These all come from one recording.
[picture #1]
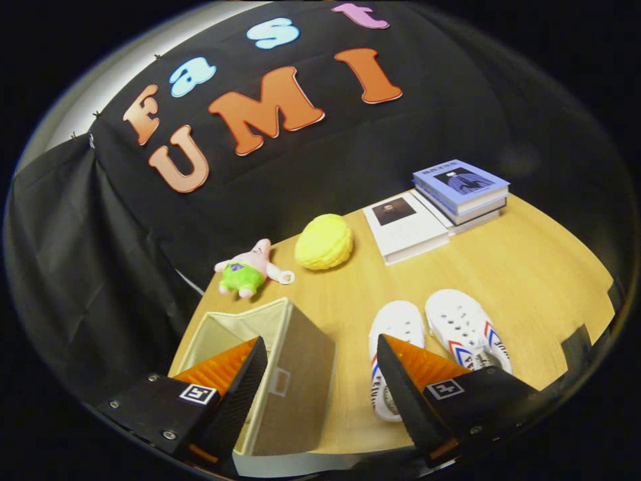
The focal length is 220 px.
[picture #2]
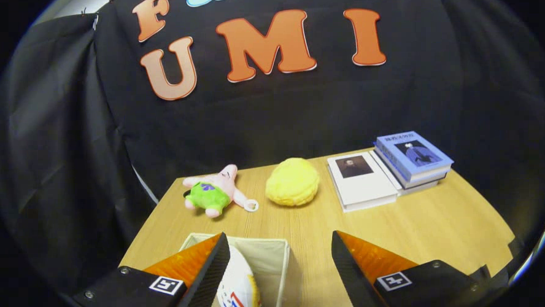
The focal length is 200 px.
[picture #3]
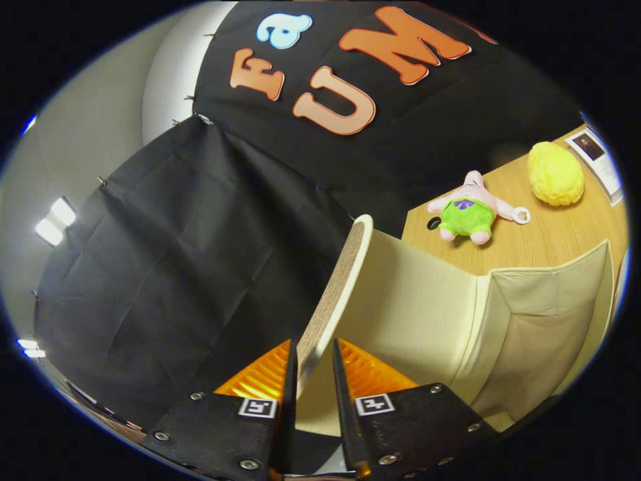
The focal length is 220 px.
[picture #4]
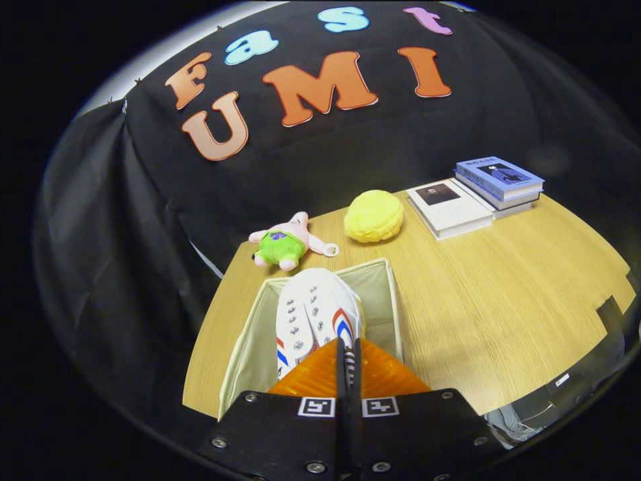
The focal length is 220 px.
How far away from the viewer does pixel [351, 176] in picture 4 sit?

796 mm.

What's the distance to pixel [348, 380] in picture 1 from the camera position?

270 mm.

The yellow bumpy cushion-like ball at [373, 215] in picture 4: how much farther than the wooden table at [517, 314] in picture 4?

272 mm.

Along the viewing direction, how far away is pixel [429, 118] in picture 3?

543 mm.

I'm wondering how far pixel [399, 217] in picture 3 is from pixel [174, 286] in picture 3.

1034 mm.

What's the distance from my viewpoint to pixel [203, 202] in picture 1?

833 mm.

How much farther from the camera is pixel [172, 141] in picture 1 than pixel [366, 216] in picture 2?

222 mm.

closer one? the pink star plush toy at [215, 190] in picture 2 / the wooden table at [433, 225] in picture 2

The wooden table.

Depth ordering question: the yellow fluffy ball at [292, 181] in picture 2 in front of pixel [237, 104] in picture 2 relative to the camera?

Yes.

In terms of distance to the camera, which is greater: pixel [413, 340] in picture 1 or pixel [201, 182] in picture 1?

Pixel [201, 182] in picture 1.

